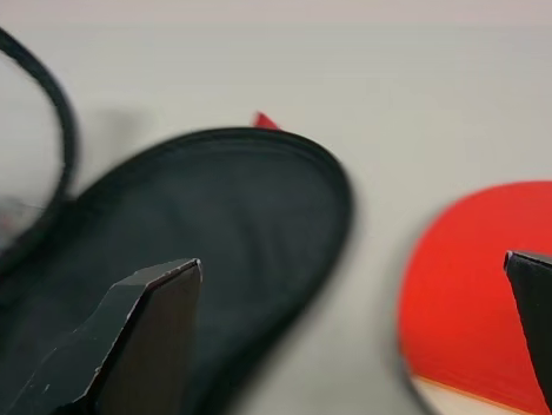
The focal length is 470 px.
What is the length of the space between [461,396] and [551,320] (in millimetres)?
85

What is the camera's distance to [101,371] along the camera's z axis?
0.201 feet

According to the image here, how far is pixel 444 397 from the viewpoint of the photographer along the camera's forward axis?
15.4 centimetres

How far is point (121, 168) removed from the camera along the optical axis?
0.302 m

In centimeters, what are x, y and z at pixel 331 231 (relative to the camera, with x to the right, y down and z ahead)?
(2.8, 1.2, 23.3)

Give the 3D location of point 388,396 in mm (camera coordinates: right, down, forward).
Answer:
(43, 72, 173)

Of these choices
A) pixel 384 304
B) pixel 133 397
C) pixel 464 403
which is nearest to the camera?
pixel 133 397

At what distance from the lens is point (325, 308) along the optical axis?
21.2 centimetres

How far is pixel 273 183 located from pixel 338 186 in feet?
0.131

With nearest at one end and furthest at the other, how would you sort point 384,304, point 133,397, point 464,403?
1. point 133,397
2. point 464,403
3. point 384,304

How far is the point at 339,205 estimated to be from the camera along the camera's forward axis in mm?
246

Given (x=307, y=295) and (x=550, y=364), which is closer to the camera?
(x=550, y=364)

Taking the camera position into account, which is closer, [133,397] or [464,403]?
[133,397]

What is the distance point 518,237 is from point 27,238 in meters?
0.245

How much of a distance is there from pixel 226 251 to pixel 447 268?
108mm

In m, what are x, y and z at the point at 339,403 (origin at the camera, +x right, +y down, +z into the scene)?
(0.024, 0.075, 0.175)

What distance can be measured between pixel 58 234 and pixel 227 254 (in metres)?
0.105

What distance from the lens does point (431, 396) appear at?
0.510 feet

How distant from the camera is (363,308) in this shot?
209mm

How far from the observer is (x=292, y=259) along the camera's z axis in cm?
22.4

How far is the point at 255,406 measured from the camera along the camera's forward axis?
0.180 m

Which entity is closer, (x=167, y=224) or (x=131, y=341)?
(x=131, y=341)
